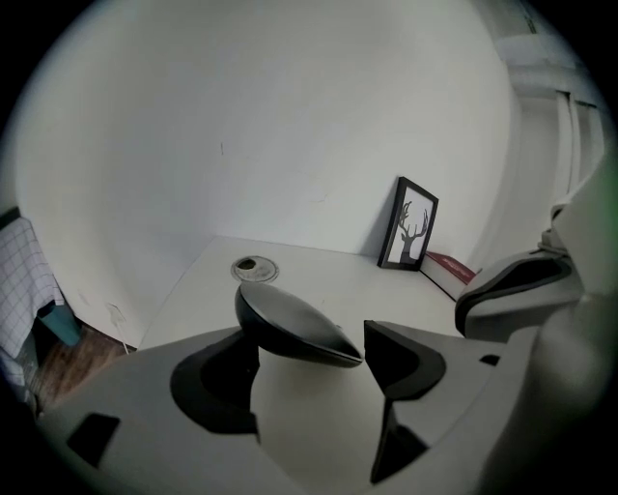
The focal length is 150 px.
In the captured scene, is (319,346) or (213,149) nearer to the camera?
(319,346)

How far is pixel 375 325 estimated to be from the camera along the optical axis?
0.10 meters

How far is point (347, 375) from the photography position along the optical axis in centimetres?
10.3

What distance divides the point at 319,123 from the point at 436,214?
391 mm

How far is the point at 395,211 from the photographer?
28.1 centimetres

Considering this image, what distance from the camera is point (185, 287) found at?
0.14 m

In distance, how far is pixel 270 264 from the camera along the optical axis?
220 millimetres

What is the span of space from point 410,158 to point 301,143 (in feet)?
0.78

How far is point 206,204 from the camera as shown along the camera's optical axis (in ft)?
0.73

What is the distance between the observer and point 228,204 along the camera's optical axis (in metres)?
0.23

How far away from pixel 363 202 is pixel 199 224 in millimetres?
327

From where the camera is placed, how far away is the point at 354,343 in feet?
0.46

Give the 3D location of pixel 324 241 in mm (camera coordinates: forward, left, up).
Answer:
(307, -31, 17)

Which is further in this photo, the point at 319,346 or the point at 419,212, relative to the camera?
the point at 419,212

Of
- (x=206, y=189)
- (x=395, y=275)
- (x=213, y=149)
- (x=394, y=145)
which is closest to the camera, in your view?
(x=213, y=149)

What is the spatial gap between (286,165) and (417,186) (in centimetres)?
29.1

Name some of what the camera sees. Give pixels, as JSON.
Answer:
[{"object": "computer mouse", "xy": [289, 325]}]

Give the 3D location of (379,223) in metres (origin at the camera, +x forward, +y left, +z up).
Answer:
(0.313, -0.160, 0.058)
